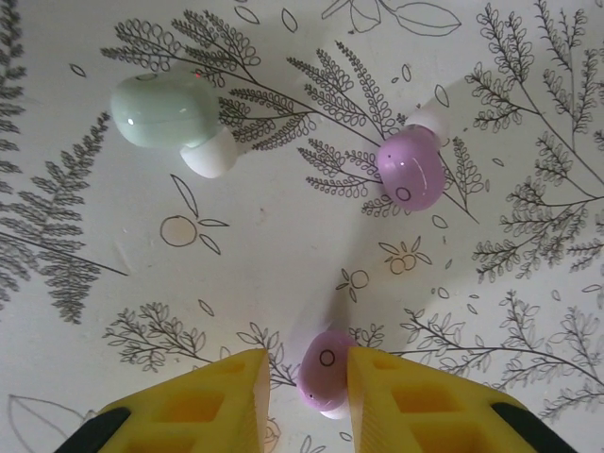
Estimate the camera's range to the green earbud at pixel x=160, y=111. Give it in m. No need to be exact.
0.07
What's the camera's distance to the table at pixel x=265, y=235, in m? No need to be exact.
0.10
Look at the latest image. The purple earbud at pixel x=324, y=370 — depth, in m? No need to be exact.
0.10
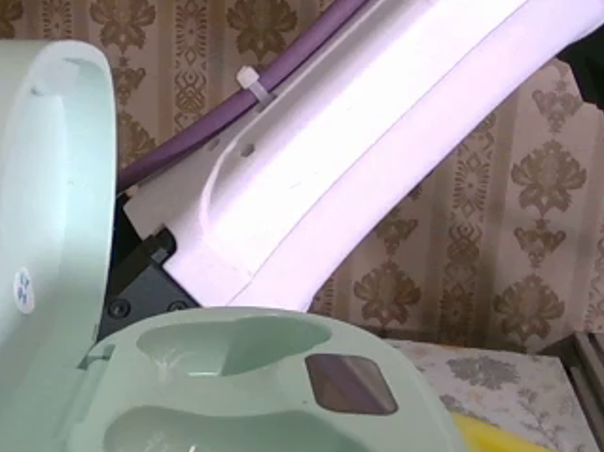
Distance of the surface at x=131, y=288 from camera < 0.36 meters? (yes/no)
yes
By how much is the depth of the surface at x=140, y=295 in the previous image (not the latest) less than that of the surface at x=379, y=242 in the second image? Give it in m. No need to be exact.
0.67
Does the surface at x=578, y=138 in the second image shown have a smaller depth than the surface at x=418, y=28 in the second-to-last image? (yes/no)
no
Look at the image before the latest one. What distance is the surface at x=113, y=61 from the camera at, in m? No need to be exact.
0.08
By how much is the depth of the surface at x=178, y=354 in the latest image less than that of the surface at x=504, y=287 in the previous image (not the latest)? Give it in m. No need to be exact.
0.04
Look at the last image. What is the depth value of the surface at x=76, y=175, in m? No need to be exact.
0.09
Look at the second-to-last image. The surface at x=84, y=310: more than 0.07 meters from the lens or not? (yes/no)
yes
